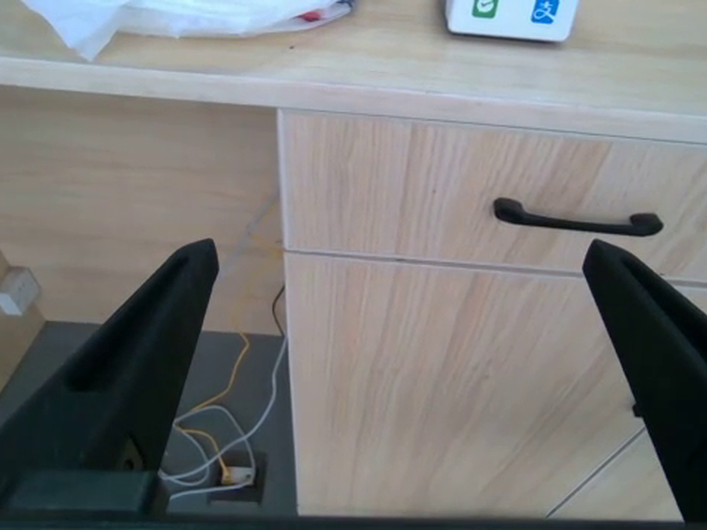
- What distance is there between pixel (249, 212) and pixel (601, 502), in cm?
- Just about 83 centimeters.
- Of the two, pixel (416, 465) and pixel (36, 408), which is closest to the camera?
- Pixel (36, 408) sits closer.
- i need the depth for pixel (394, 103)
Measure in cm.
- I'd say 32 centimeters.
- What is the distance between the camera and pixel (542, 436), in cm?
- 62 centimeters, roughly.
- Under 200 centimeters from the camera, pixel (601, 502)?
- Yes
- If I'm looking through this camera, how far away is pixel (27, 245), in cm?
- Depth: 118 centimeters.
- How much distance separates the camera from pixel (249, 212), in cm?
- About 104 centimeters.
